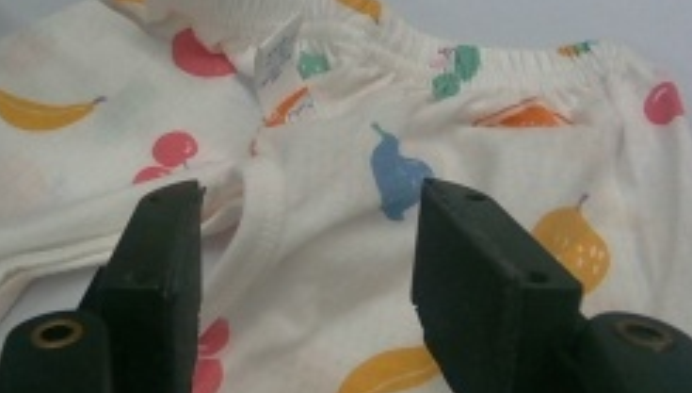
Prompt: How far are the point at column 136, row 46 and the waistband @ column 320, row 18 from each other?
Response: About 75 mm apart.

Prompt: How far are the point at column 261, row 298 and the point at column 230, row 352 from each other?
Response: About 18 mm apart.

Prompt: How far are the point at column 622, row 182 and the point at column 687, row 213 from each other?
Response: About 19 mm apart.

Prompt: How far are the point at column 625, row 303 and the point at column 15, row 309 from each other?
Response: About 174 mm apart.

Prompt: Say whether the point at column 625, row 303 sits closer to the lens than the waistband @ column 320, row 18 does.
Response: Yes.

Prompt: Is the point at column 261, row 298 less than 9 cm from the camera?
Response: No.

